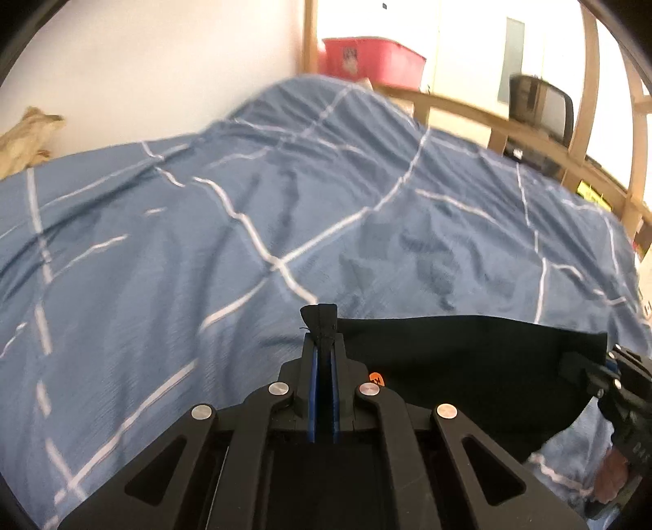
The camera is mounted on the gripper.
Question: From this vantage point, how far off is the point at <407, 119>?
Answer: The camera is 59.6 cm from the point at <407, 119>.

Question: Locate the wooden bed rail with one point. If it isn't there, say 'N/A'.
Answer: <509, 126>

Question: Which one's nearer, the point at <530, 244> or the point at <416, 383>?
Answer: The point at <416, 383> sits closer.

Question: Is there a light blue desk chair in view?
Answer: No

